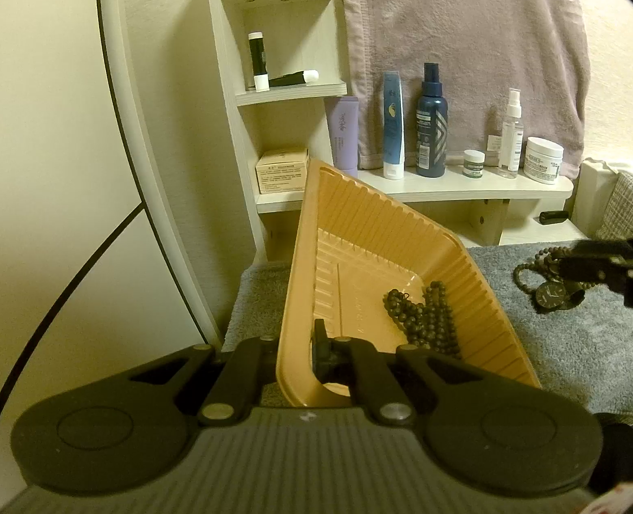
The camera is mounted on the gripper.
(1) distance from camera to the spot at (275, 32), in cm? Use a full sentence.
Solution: The spot at (275, 32) has a depth from the camera of 30.4 centimetres.
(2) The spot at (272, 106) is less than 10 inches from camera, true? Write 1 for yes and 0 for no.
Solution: 0
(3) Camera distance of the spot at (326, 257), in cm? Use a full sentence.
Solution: The distance from the camera to the spot at (326, 257) is 28.9 centimetres.
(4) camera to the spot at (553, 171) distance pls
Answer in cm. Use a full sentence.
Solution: Relative to the camera, the spot at (553, 171) sits at a depth of 32.9 centimetres.
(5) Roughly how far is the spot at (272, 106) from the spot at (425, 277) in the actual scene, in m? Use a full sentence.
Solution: The distance separating the spot at (272, 106) and the spot at (425, 277) is roughly 0.301 metres.
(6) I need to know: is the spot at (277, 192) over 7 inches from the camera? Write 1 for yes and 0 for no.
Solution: 1
